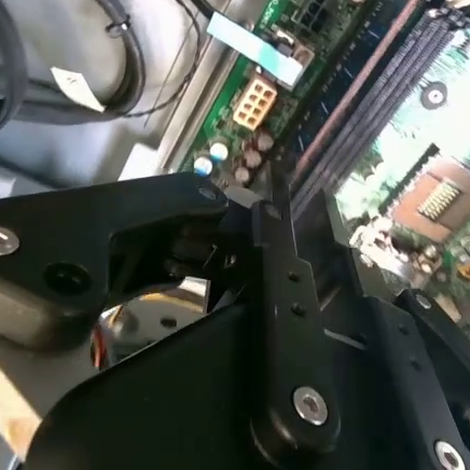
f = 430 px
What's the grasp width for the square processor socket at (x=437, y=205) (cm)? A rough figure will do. Around 4 cm, I'd say.
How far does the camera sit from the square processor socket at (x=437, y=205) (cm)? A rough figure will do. Depth: 21 cm.
